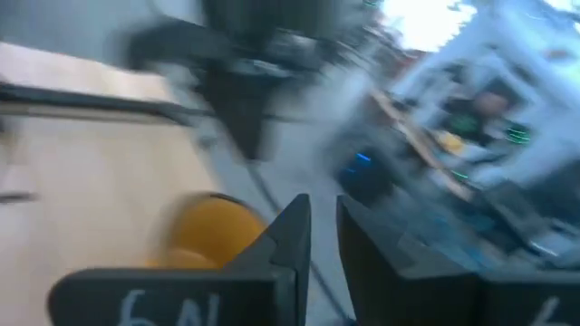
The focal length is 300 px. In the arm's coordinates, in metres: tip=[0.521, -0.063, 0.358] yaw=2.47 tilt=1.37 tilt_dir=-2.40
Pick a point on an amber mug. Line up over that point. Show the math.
Amber mug: pixel (204, 230)
Going straight down, the gripper lands: below the image
Error right in the image ≈ 0.009 m
Error up in the image ≈ 0.104 m
Image right, in the arm's axes = (cos(yaw), sin(yaw)) = (cos(2.47), sin(2.47)) = (-0.783, 0.622)
Image up, in the arm's axes = (-sin(yaw), cos(yaw)) = (-0.622, -0.783)
Move = error right * image right + error up * image up = 0.009 * (-0.783, 0.622) + 0.104 * (-0.622, -0.783) = (-0.072, -0.076) m
Target = tip + move = (0.521, -0.063) + (-0.072, -0.076) = (0.449, -0.139) m
Distance to move = sqrt((-0.072)^2 + (-0.076)^2) = 0.105 m
Lined up already (within 0.02 m)? 0.105 >= 0.02, so no
